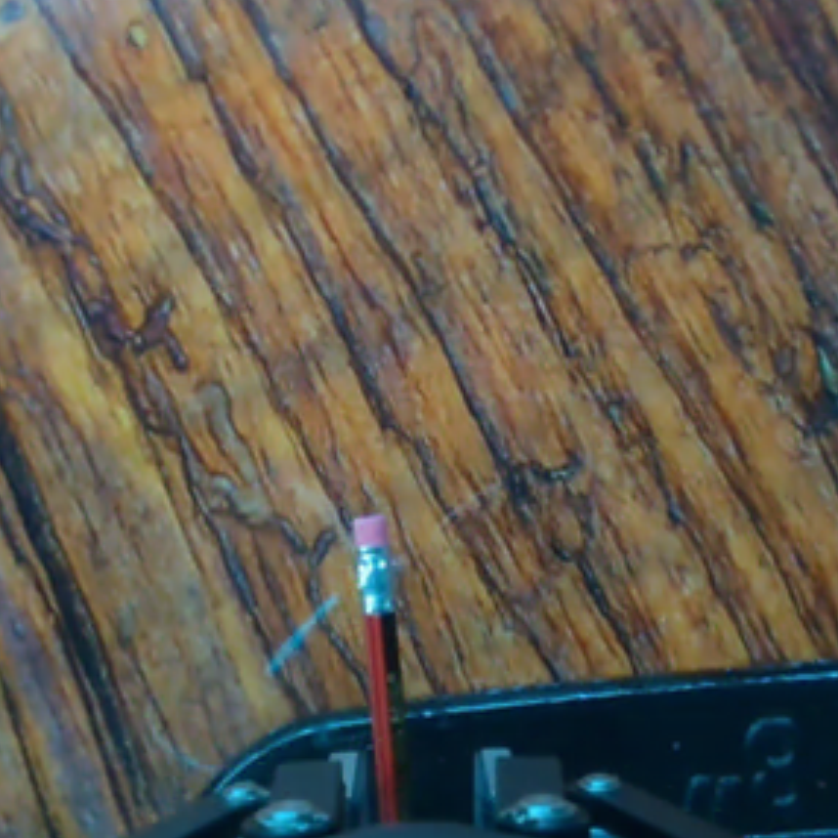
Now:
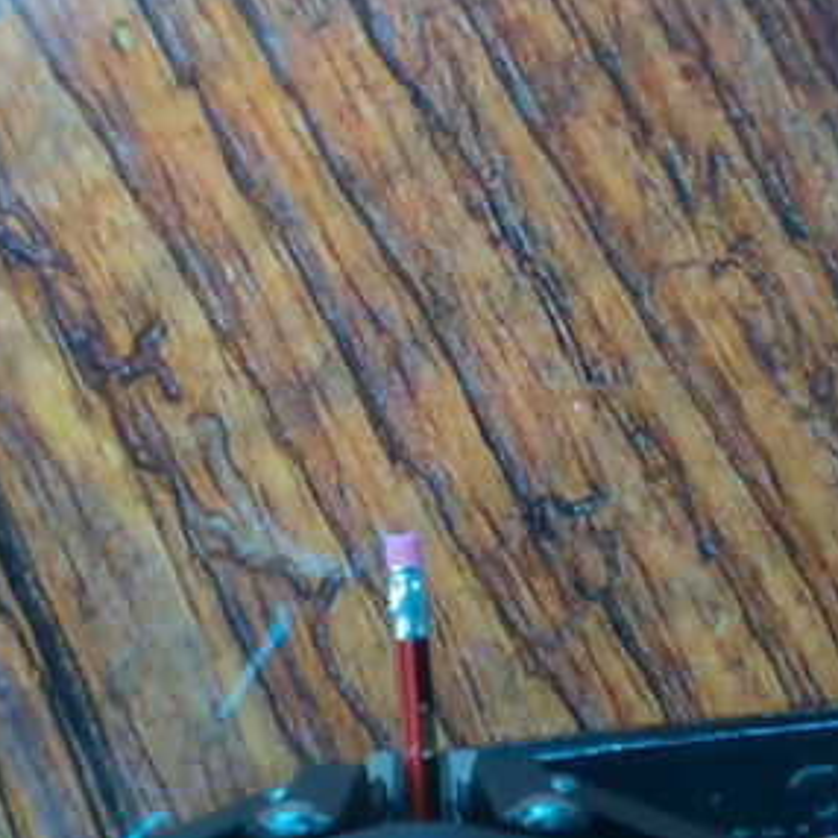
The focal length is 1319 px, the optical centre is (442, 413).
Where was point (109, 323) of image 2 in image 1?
[123, 297]
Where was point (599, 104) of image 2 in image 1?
[578, 98]
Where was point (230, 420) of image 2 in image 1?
[233, 388]
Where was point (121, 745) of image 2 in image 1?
[128, 685]
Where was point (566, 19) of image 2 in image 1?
[548, 19]
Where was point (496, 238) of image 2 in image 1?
[481, 222]
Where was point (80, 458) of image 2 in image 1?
[95, 421]
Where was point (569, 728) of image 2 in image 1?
[543, 678]
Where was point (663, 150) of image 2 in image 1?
[638, 142]
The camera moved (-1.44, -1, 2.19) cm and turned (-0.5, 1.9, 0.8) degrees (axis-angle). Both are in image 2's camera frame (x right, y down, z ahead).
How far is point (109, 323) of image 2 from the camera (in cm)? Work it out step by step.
Same point in image 1: (123, 297)
Lens distortion: small
Corrected for the turn = (123, 297) rotated by (0.5, -1.9, -0.8) degrees = (74, 289)
Shift in x = 74 - 109 = -35 px
Pixels from centre = 74 - 442 = -368 px
Depth = (focal length * move right - pixels from centre * move ahead) / shift = (1319 * (-1.44) - (-368) * 2.19) / (-35) = (-1899.36 - (-805.92)) / (-35) = -1093.44 / (-35) = 31.2 cm
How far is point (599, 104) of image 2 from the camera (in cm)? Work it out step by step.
Same point in image 1: (578, 98)
Lens distortion: small
Corrected for the turn = (578, 98) rotated by (0.5, -1.9, -0.8) degrees = (530, 85)
Shift in x = 530 - 599 = -69 px
Pixels from centre = 530 - 442 = 88 px
Depth = (focal length * move right - pixels from centre * move ahead) / shift = (1319 * (-1.44) - 88 * 2.19) / (-69) = (-1899.36 - 192.72) / (-69) = -2092.08 / (-69) = 30.3 cm
